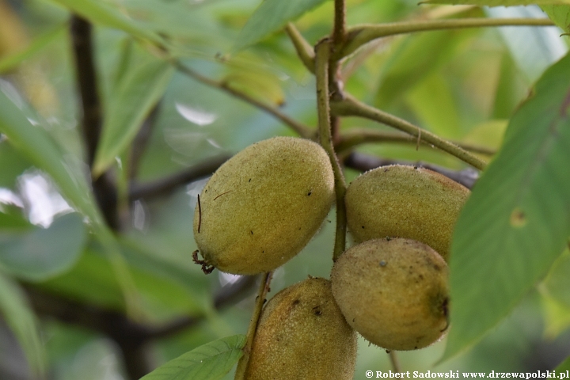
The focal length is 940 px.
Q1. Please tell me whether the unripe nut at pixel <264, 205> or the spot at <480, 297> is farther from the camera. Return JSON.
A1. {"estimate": "unripe nut at pixel <264, 205>"}

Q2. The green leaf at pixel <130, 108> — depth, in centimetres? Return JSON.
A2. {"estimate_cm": 37.9}

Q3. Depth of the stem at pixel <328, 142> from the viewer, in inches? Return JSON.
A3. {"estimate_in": 12.1}

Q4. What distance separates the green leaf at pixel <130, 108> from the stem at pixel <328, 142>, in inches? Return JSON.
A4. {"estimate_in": 4.2}

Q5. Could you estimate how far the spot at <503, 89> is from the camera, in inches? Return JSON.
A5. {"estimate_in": 18.5}

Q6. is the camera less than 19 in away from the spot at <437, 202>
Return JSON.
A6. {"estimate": true}

